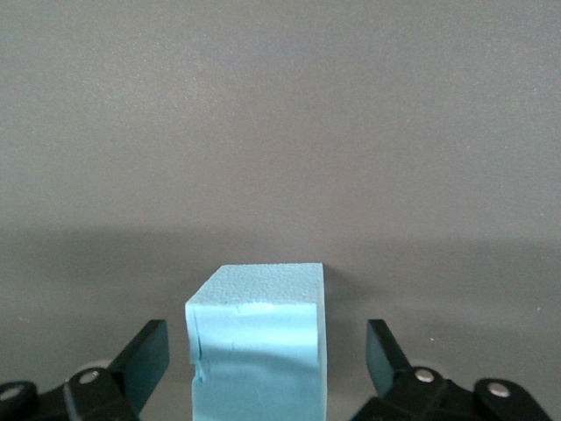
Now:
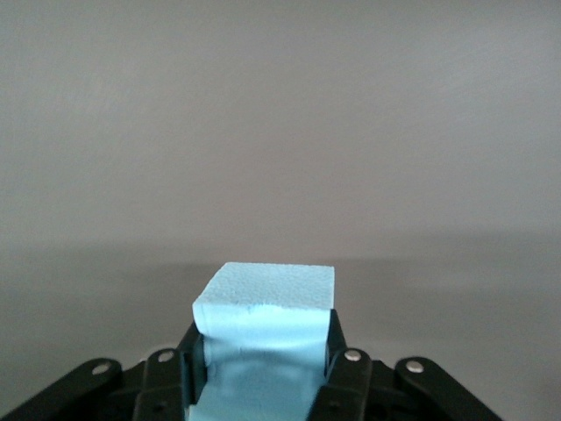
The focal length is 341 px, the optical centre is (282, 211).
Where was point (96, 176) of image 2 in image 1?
[195, 51]
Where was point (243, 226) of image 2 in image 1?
[434, 147]
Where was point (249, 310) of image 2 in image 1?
moved
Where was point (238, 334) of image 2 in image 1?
moved
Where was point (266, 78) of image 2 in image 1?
out of view
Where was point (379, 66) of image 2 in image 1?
out of view
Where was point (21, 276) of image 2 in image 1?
[67, 212]
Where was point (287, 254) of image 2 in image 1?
[504, 200]
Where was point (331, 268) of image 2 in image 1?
moved
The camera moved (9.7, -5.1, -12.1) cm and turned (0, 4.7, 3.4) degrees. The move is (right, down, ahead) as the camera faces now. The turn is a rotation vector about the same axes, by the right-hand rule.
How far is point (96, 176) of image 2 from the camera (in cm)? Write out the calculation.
Match in image 1: (195, 51)
Lens distortion: small
Without the rotation = (195, 51) rotated by (0, -4.7, -3.4) degrees = (155, 53)
Parallax in y = 53 - 176 = -123 px
Pixels from centre = 53 - 211 = -158 px
Depth = (focal length * move down - pixels from centre * move ahead) / parallax = (341 * (-5.1) - (-158) * (-12.1)) / (-123) = (-1739.1 - 1911.8) / (-123) = -3650.9 / (-123) = 29.7 cm
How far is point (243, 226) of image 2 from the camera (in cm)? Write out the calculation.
Match in image 1: (434, 147)
Lens distortion: small
Without the rotation = (434, 147) rotated by (0, -4.7, -3.4) degrees = (398, 141)
Parallax in x = 398 - 243 = 155 px
Pixels from centre = 398 - 282 = 116 px
Depth = (focal length * move right - pixels from centre * move ahead) / parallax = (341 * 9.7 - 116 * (-12.1)) / 155 = (3307.7 - (-1403.6)) / 155 = 4711.3 / 155 = 30.4 cm
